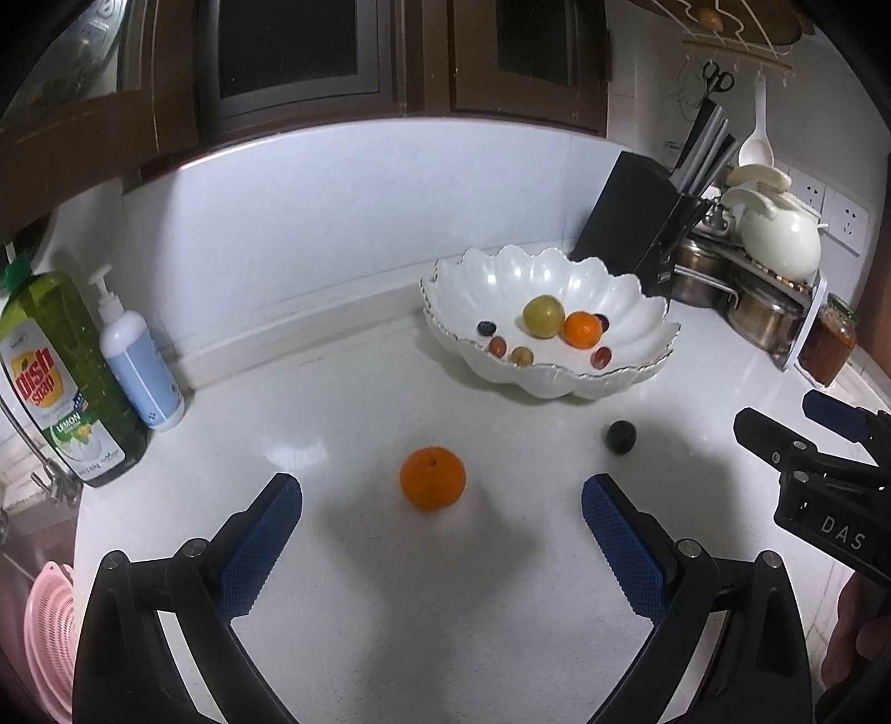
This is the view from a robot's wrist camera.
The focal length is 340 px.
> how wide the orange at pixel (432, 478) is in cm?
To grasp the orange at pixel (432, 478), the gripper must open about 4.6 centimetres.
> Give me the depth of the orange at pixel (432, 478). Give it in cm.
The picture puts the orange at pixel (432, 478) at a depth of 21.8 centimetres.
